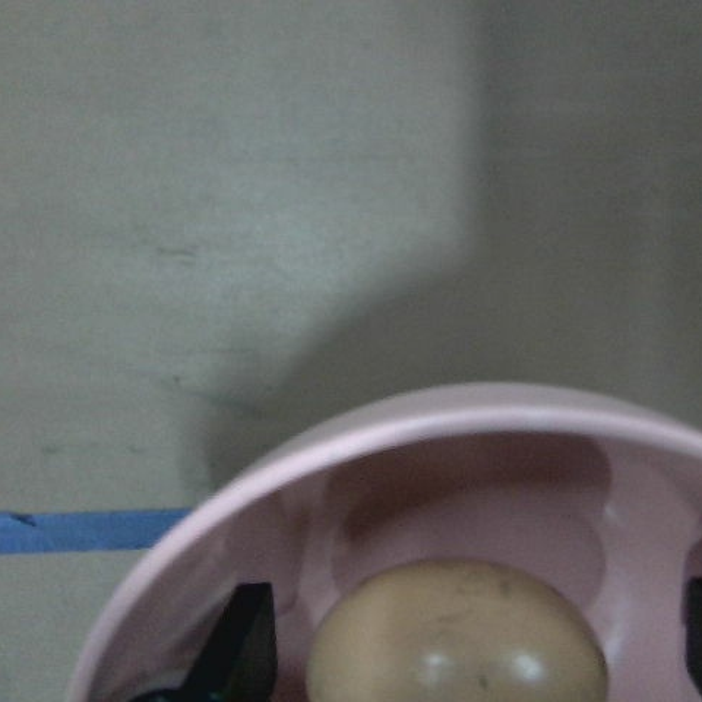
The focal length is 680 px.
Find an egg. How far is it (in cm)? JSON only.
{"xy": [455, 629], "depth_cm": 12.1}
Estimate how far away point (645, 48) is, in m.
0.13
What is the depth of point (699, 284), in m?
0.14
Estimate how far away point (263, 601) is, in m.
0.14
